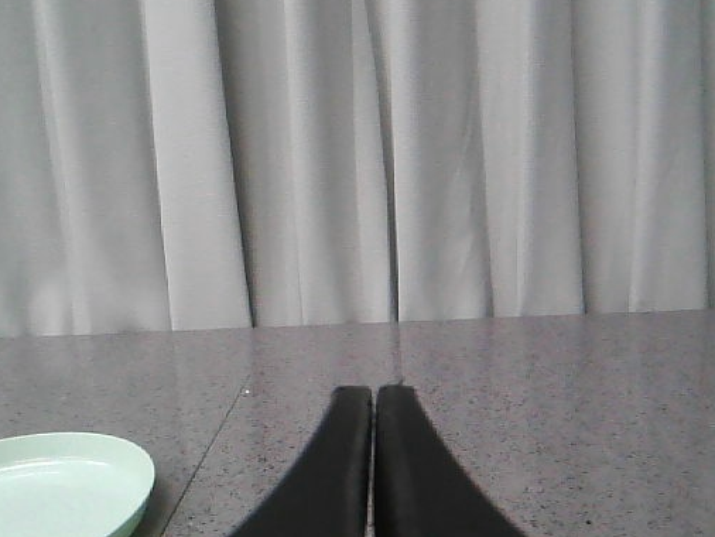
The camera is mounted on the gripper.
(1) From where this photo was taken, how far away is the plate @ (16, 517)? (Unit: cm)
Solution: 43.6cm
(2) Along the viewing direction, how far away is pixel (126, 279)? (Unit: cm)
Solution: 81.7cm
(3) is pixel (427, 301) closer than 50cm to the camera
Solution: no
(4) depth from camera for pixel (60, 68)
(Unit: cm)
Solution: 75.2cm
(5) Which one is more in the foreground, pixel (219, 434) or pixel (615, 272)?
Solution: pixel (219, 434)
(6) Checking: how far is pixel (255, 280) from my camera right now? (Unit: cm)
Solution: 81.6cm
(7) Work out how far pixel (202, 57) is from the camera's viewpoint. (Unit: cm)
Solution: 73.1cm
